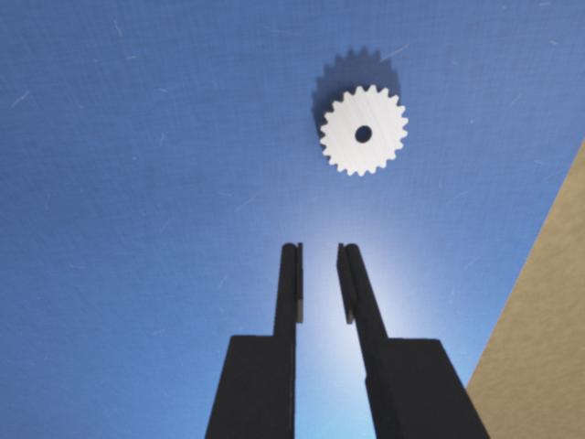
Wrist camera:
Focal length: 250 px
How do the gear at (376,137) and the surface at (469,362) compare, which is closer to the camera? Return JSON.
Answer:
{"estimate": "gear at (376,137)"}
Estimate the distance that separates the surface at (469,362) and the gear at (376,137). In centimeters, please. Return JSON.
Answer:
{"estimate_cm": 30.7}
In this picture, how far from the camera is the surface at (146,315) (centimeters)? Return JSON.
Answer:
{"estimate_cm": 24.9}
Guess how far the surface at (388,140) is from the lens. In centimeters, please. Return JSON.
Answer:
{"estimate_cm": 15.3}
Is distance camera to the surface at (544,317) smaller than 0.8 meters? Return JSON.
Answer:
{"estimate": false}
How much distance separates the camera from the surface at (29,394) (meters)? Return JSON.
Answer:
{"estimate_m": 0.326}
